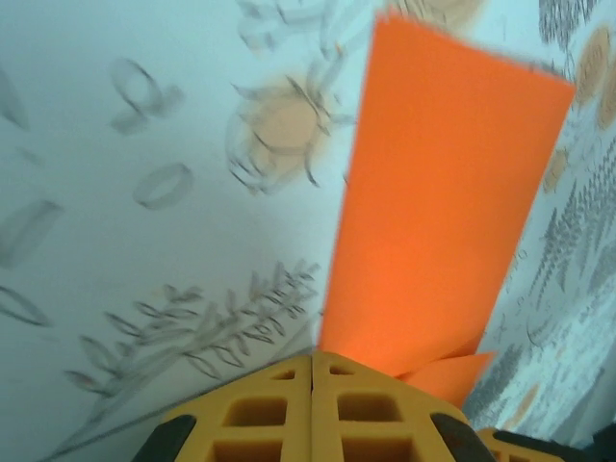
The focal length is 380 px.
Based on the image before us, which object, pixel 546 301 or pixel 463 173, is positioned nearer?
pixel 463 173

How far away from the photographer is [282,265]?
0.077 metres

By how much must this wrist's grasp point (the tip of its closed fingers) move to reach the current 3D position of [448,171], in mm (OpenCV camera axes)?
(38, -51, 11)

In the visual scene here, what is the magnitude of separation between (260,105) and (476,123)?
71 millimetres

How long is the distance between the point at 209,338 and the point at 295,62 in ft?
0.170

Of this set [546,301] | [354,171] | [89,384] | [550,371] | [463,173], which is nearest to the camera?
[89,384]

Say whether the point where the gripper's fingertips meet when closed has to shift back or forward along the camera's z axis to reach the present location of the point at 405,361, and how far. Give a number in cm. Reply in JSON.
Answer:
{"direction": "forward", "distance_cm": 3.5}

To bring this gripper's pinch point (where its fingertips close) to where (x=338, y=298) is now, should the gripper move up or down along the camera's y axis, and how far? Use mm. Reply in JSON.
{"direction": "up", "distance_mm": 18}

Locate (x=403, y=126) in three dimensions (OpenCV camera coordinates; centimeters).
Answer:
(2.3, -2.4, 8.5)

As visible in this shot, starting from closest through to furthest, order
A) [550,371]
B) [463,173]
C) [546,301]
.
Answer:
1. [463,173]
2. [546,301]
3. [550,371]

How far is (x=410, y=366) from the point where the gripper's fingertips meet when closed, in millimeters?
55

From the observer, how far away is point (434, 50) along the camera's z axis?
0.083 meters

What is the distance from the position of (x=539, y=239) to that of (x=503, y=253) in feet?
0.123

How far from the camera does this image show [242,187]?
65mm

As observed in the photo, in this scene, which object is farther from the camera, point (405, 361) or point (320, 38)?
point (405, 361)

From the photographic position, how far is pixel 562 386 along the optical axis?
38.5 cm

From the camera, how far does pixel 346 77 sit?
0.231ft

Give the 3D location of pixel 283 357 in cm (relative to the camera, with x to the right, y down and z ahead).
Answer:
(-0.5, 2.9, 8.7)

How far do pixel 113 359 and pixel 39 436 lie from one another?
0.048 feet

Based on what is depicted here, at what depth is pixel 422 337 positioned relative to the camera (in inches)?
5.13

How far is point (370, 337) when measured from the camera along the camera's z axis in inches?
4.26

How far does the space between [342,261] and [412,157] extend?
3.1cm

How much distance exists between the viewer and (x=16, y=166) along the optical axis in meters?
0.044

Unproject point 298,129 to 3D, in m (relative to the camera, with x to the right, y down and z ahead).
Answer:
(-0.001, -0.018, 0.068)

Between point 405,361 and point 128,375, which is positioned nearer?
point 128,375

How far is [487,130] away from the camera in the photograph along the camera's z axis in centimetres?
11.0

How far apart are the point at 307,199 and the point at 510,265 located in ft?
0.409
